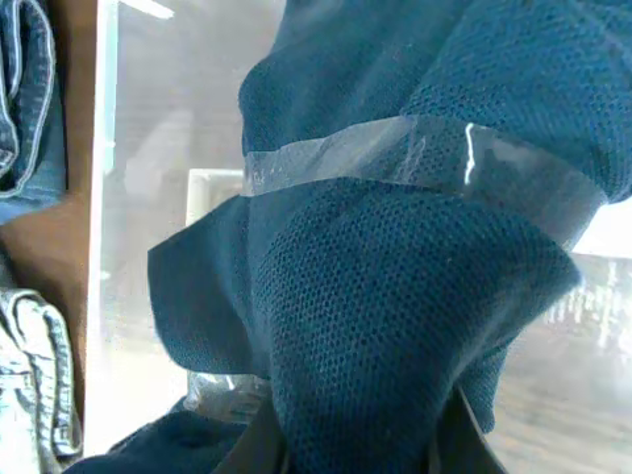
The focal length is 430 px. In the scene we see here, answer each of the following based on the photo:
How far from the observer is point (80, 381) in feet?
1.334

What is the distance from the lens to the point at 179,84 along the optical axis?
334 mm

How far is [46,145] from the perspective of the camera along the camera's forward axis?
0.374 meters

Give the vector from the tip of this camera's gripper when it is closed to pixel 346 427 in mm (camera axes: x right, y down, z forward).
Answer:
(1, -5, -29)

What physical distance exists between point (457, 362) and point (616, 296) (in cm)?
17.4

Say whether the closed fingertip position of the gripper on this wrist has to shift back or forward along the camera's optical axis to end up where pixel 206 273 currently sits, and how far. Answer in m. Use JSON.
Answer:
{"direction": "forward", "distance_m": 0.028}

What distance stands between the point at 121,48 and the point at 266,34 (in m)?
0.149

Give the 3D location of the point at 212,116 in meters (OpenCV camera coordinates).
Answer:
(-0.076, -0.089, 0.319)

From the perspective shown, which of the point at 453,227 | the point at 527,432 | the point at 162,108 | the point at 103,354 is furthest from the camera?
the point at 162,108

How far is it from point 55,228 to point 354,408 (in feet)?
1.435

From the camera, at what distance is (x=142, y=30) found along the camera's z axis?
350mm

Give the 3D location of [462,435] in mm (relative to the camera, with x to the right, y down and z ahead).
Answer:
(22, 29, 62)

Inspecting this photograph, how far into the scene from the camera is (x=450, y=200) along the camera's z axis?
0.245 feet

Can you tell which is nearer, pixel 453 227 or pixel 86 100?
pixel 453 227

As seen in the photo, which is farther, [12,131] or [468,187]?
[12,131]

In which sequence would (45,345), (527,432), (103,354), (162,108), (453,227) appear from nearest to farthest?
1. (453,227)
2. (103,354)
3. (527,432)
4. (162,108)
5. (45,345)

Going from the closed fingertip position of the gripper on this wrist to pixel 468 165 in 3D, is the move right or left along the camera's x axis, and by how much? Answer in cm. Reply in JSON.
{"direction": "right", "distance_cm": 2.5}

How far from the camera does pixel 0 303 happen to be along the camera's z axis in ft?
1.290

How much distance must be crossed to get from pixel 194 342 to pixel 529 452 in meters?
0.196

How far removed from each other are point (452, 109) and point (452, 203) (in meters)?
0.020

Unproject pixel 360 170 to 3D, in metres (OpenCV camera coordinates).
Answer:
(0.010, -0.014, 0.091)

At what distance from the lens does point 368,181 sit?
3.28 inches

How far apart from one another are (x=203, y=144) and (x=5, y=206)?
251mm

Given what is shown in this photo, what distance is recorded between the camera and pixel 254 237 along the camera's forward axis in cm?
11.0

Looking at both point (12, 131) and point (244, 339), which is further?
point (12, 131)

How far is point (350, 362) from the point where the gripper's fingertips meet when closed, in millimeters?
32

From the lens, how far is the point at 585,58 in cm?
7.8
